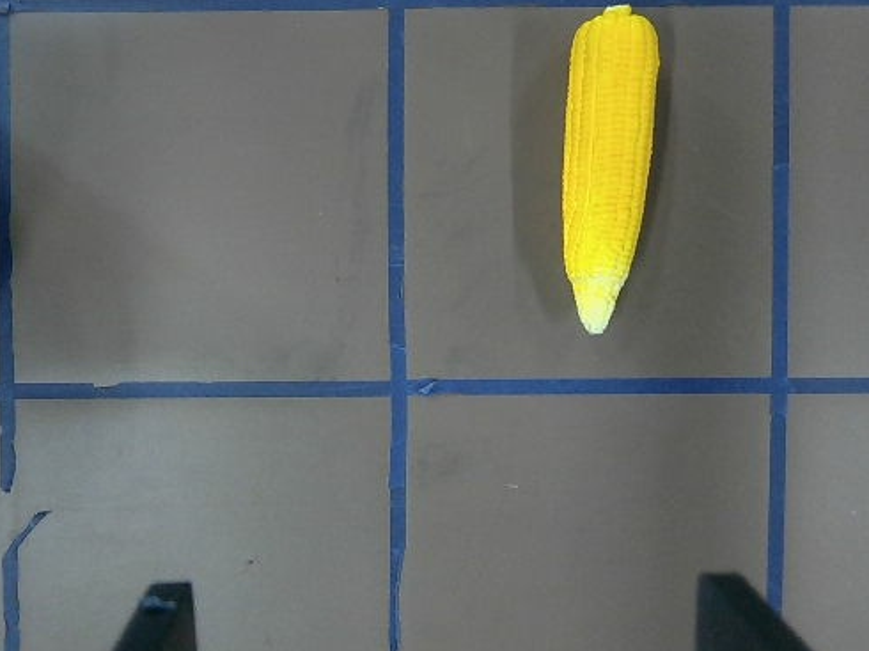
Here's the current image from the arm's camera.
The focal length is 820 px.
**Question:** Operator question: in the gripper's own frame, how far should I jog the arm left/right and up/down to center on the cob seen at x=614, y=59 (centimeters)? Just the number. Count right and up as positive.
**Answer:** (11.6, 16.0)

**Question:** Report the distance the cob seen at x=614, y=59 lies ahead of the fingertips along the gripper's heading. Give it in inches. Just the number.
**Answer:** 12.5

